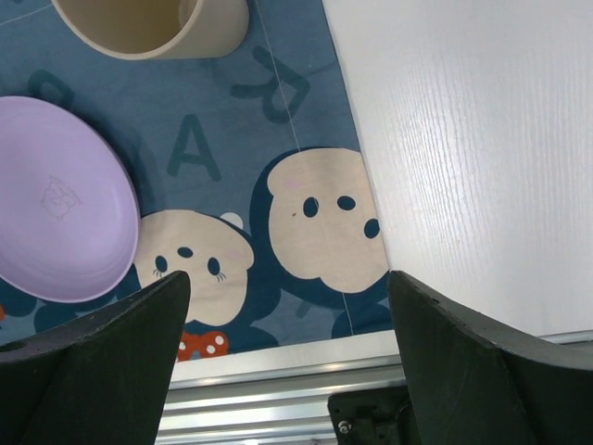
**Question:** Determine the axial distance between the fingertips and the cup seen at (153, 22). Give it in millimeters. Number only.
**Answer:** 191

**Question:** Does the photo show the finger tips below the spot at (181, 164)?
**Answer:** yes

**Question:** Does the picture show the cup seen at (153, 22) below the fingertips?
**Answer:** no

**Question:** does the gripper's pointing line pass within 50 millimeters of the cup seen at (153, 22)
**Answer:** no

